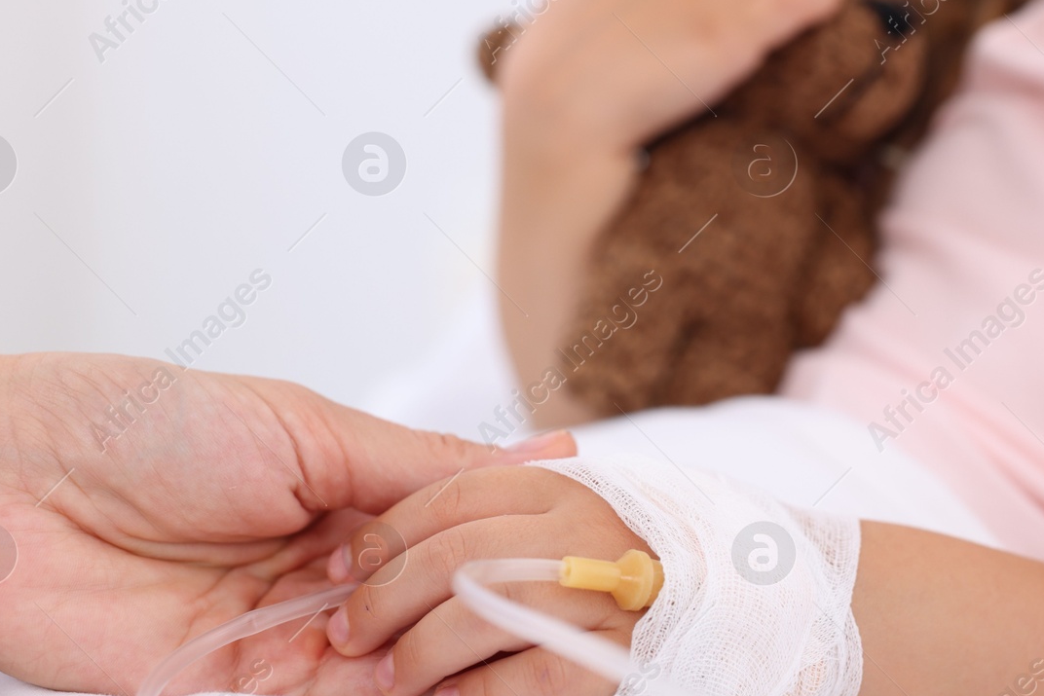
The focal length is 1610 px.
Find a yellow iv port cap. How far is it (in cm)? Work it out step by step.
Pixel: (616, 577)
Edges: (559, 569), (660, 583)
Size in the image = sqrt((660 - 559)**2 + (583 - 569)**2) = 102 px
Physical size ~ 2.3 cm
Depth = focal length * physical size / size in the image = 1610 * 2.3 / 102 = 36.3 cm
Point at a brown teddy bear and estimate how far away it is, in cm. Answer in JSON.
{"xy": [788, 182], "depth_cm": 54.0}
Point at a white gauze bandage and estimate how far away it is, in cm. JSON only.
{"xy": [737, 593], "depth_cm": 35.8}
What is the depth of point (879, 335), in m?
0.53
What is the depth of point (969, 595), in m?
0.39
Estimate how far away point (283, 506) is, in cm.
38.9
